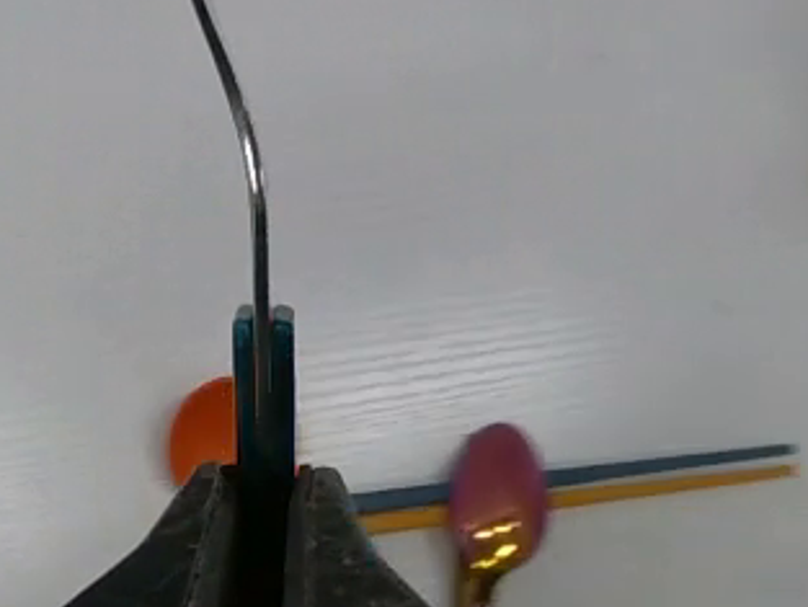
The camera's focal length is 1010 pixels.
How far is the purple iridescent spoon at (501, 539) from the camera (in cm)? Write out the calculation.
Real size: about 2.9 cm
Edge pixels: (455, 539), (540, 539)
Size in pixels = 540 - 455 = 85 px
Distance from the camera = focal length * real size / size in pixels = 1010 * 2.9 / 85 = 34.5 cm
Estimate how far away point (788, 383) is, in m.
0.38
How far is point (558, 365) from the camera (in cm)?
35.9
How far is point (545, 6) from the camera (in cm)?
38.2
